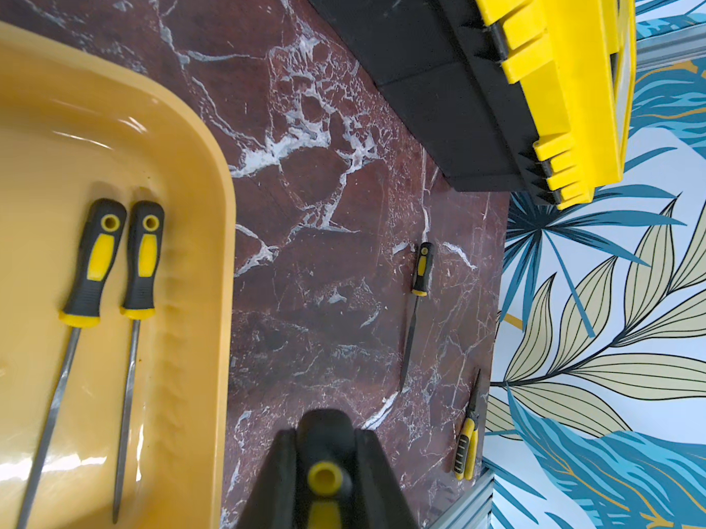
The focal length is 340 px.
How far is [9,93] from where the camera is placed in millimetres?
126

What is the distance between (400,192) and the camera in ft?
1.30

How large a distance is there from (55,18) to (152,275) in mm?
127

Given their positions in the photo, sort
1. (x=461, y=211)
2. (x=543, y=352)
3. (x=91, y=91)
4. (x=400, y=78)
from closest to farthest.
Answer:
(x=91, y=91) → (x=400, y=78) → (x=461, y=211) → (x=543, y=352)

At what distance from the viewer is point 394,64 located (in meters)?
0.30

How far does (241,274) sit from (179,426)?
0.322ft

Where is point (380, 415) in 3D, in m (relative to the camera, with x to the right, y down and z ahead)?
(0.030, 0.159, 0.404)

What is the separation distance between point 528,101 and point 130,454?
0.36 metres

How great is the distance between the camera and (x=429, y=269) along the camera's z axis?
42.7 cm

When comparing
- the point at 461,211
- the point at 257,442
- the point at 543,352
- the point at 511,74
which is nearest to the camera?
the point at 511,74

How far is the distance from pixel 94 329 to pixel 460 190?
44.3 cm

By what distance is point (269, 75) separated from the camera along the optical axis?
0.25 metres

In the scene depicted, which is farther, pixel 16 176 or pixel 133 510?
pixel 133 510

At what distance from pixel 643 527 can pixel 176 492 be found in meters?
0.73

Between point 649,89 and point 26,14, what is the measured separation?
0.81m

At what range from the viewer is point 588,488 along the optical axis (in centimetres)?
63.8

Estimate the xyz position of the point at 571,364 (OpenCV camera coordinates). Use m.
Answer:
(0.386, 0.165, 0.658)

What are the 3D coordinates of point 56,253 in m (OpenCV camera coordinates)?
(-0.147, -0.005, 0.158)

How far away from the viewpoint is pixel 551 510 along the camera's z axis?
2.202 feet

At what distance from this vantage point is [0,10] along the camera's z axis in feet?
0.45

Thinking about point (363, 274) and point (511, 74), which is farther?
point (363, 274)

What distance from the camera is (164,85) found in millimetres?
192
